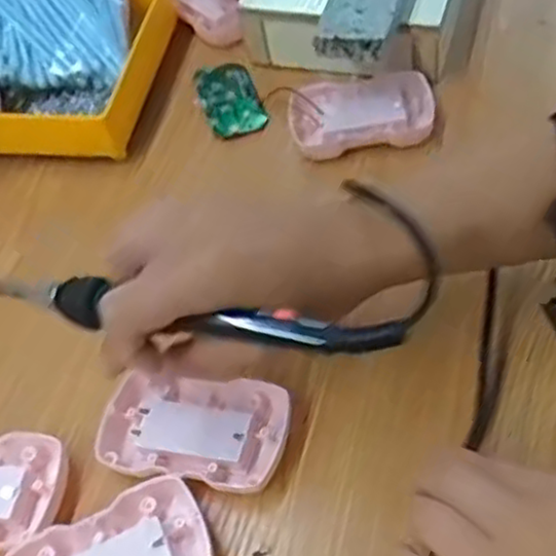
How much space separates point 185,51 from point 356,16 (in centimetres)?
14.6

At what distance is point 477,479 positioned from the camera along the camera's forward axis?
0.259 meters

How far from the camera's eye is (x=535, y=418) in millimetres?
326

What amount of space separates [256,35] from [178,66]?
2.53 inches

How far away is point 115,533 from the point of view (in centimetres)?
33.1

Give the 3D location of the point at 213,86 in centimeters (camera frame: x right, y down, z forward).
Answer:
(-4.1, -12.7, 51.8)

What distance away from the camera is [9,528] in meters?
0.343

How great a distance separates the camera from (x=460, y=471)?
26.6 centimetres

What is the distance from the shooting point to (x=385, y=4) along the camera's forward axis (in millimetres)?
450

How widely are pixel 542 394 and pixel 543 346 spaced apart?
26mm

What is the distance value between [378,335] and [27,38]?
345mm

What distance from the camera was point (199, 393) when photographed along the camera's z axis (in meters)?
0.359

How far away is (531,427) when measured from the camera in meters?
0.323

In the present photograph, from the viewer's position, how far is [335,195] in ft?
1.464

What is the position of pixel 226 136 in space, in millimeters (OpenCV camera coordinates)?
(-30, -89, 484)

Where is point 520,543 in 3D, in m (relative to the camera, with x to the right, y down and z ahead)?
(0.082, 0.089, 0.228)

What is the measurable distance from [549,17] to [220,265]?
362 mm
